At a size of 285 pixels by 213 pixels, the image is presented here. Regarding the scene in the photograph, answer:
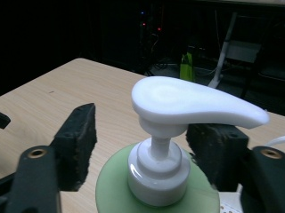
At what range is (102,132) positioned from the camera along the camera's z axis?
1.360 feet

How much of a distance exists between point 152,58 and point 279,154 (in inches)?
79.81

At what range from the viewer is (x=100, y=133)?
41.3 cm

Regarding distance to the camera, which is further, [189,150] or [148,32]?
[148,32]

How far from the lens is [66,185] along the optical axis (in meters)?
0.075

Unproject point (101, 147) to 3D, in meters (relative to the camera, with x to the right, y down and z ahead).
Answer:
(-0.083, 0.083, 0.382)

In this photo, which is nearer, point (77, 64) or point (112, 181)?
point (112, 181)

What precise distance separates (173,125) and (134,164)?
0.046 metres

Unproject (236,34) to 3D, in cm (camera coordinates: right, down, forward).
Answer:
(72.7, -56.6, 156.8)

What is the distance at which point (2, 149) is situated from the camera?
36.8cm

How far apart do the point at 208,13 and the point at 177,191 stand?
2.054 meters

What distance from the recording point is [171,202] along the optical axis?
113 millimetres

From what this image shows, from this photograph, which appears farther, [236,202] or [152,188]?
[236,202]

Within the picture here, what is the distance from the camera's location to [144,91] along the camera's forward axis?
0.079m

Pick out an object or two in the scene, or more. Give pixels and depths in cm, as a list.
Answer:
- white collar (158, 174): 10.2 cm

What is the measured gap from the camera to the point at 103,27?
164.5 centimetres

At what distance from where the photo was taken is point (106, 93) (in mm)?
535

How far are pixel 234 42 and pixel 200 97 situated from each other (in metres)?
1.731
